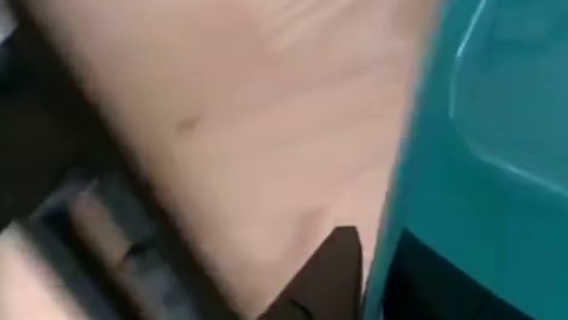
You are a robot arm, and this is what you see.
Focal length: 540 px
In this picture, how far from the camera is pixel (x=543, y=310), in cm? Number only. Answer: 19.6
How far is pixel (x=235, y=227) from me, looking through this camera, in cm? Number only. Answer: 25.8
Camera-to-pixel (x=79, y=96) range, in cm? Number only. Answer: 19.8
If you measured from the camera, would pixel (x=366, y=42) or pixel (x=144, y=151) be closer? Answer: pixel (x=366, y=42)
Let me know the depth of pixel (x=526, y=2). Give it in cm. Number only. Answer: 17.1
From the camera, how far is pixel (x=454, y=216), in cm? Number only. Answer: 19.4
